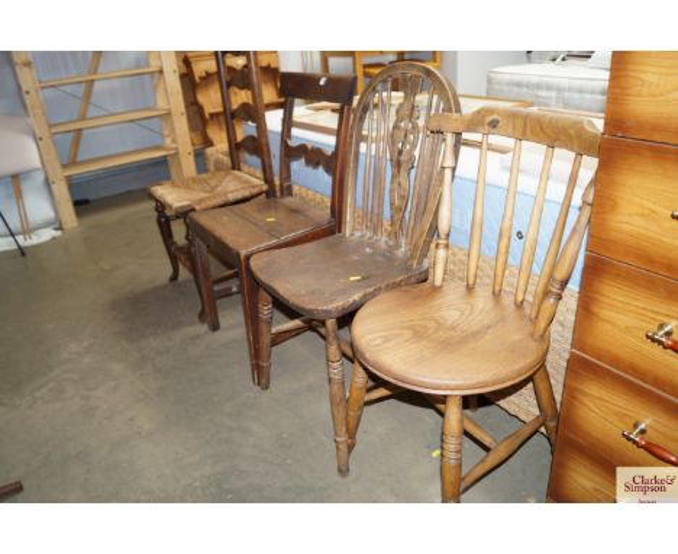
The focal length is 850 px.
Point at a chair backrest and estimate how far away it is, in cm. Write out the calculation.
Location: (554, 255)
Edges: (519, 110), (536, 334)
Size in pixels = sqrt((536 - 519)**2 + (334 - 110)**2) = 225 px
True size ~ 41.1 cm
Distance = focal length * true size / size in pixels = 850 * 41.1 / 225 = 155.3 cm
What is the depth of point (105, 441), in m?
2.04
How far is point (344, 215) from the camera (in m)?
2.04
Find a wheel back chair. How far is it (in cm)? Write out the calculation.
Location: (367, 228)
Edges: (265, 387), (430, 68)
Size in pixels = sqrt((430 - 265)**2 + (387 - 68)**2) = 359 px
True size ~ 78.9 cm
Distance = focal length * true size / size in pixels = 850 * 78.9 / 359 = 186.8 cm
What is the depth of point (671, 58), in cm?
121.5
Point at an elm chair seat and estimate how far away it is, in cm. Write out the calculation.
Location: (448, 338)
Edges: (352, 332), (548, 347)
Size in pixels = sqrt((548 - 352)**2 + (347 - 332)**2) = 197 px
True size ~ 36.6 cm
Distance = focal length * true size / size in pixels = 850 * 36.6 / 197 = 157.9 cm
